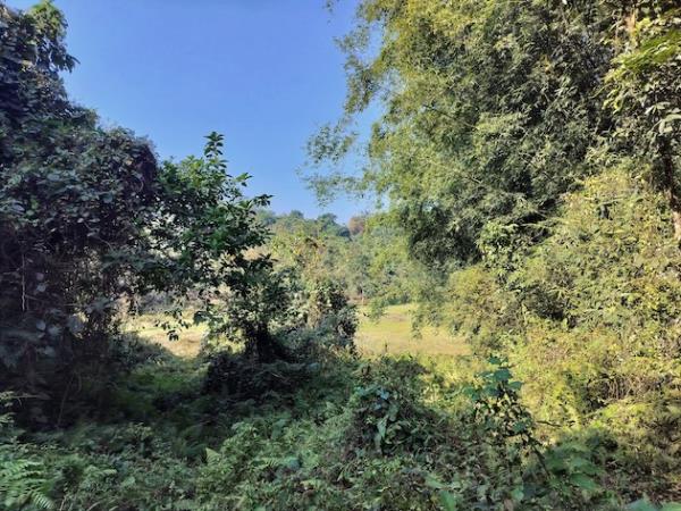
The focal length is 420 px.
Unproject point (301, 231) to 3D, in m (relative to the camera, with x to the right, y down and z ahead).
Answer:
(-1.05, -0.65, 11.28)

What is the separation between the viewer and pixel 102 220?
14.7 feet

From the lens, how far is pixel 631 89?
3.53 metres

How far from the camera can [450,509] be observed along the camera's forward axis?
6.13 ft

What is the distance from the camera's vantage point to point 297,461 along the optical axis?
2.96m

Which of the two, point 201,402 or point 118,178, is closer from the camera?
point 118,178

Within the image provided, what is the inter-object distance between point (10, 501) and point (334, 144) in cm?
956

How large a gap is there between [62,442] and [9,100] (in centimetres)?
362

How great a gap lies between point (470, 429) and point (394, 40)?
306 inches

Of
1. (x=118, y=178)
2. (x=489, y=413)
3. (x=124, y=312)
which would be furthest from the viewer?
(x=124, y=312)

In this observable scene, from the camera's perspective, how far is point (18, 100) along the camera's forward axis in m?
4.62

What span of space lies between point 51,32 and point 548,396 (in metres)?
7.41

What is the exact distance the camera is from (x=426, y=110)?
327 inches

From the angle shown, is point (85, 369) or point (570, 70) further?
point (570, 70)

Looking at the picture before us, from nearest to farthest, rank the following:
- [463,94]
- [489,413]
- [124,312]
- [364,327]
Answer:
[489,413] → [124,312] → [463,94] → [364,327]

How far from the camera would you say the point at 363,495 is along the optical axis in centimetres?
237

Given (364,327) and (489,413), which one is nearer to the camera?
(489,413)

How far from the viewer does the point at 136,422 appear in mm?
4742

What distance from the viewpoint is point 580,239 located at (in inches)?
222

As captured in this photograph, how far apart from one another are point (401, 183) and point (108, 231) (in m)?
5.89

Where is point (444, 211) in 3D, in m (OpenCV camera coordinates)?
(2.16, -0.91, 8.74)

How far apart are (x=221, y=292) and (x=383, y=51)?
20.8ft

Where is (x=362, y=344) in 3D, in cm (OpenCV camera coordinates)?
(53, 212, 1000)
